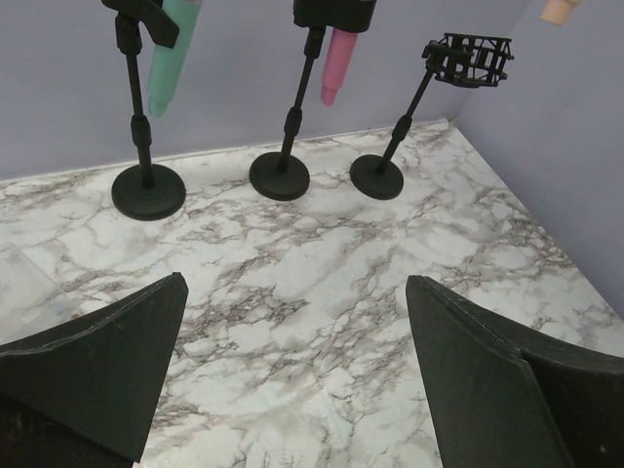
Question: To bring the green microphone at 168,62 into the middle of the view after focusing on the pink microphone at 343,41, should I tell the operator to pan left or right?
Answer: Left

Question: To move the view from the green microphone at 168,62 over to the pink microphone at 343,41, should the camera pan left or right?
Answer: Right

